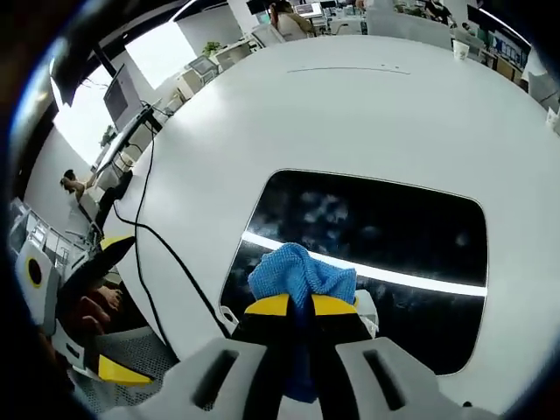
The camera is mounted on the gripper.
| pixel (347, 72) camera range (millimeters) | 300 |
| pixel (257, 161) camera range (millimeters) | 220 |
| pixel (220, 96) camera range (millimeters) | 422 |
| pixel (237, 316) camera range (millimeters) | 134 |
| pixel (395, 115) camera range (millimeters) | 198 |
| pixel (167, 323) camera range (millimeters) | 150 |
